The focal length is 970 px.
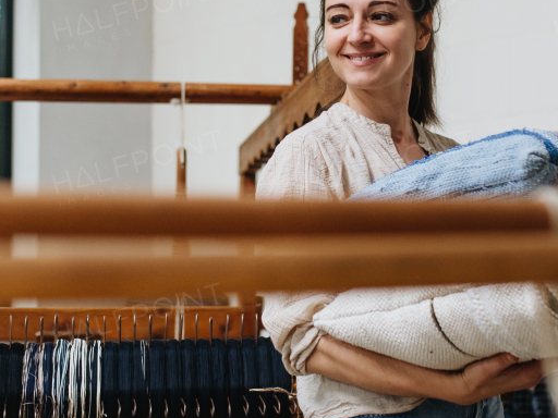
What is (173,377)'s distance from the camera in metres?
1.77

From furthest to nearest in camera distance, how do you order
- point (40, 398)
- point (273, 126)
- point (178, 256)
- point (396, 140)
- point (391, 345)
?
point (273, 126), point (40, 398), point (396, 140), point (391, 345), point (178, 256)

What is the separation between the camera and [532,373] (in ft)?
3.38

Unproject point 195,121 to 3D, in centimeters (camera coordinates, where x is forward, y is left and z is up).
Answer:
(440, 38, 40)

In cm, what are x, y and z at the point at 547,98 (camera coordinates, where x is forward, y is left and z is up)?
(293, -82, 34)

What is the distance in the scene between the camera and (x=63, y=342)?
1.77 m

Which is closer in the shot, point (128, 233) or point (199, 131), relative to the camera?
point (128, 233)

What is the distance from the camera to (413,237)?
54 cm

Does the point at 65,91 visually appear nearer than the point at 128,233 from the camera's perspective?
No

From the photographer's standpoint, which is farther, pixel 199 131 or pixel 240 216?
pixel 199 131

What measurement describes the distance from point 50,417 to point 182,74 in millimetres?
2918

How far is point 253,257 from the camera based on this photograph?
462 millimetres

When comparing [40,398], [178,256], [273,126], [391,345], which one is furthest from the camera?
[273,126]

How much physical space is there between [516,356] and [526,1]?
2.19 meters

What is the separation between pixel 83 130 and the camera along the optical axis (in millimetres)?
4382

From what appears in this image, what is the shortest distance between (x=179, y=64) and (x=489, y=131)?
189cm

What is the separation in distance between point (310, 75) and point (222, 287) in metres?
1.50

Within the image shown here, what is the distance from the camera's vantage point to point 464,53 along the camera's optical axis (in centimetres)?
320

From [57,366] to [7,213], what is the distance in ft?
4.41

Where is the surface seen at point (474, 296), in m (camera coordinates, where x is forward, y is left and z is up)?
(0.95, -0.19, -0.08)

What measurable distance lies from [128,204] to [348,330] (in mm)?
596

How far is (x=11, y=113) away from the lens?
4.44 meters

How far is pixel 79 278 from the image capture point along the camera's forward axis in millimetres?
452
